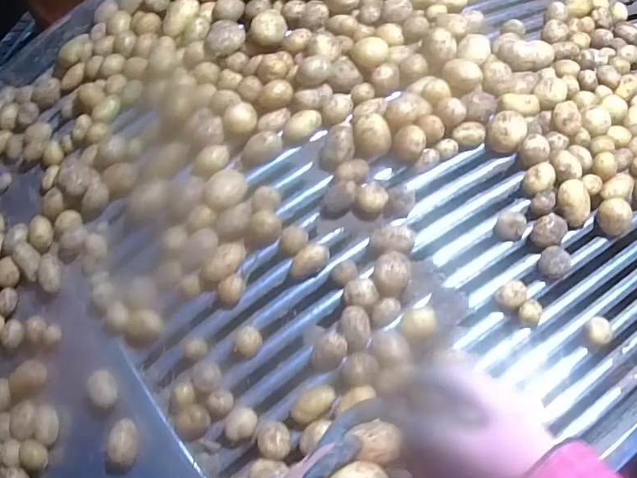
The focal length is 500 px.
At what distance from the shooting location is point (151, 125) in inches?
25.67

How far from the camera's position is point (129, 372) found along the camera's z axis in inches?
21.51

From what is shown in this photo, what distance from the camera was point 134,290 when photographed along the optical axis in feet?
1.892

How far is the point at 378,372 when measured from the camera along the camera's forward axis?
19.58 inches

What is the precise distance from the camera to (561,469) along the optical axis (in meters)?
0.296

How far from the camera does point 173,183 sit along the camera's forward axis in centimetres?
59.6

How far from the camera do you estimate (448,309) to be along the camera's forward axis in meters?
0.530
